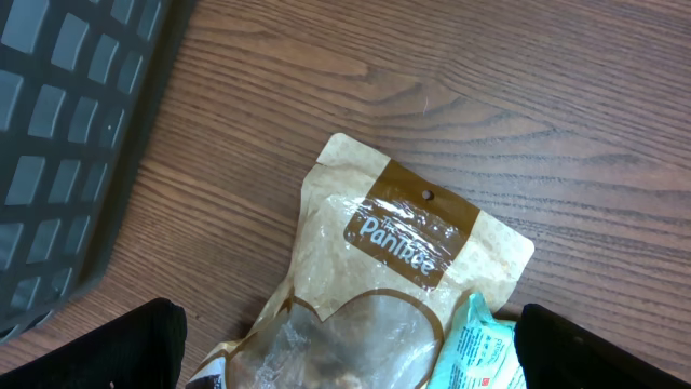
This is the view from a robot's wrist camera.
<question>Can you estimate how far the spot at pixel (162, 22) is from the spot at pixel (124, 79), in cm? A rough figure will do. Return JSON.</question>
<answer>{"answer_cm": 5}</answer>
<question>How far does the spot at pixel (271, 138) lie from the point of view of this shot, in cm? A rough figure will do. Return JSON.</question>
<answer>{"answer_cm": 26}</answer>
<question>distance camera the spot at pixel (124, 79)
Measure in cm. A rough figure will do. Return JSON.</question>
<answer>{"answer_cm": 21}</answer>
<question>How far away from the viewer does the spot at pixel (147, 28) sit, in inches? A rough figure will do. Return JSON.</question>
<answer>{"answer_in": 9}</answer>
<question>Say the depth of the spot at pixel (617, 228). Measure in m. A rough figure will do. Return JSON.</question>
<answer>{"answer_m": 0.22}</answer>
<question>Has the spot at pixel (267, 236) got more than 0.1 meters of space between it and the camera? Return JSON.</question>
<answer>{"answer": true}</answer>
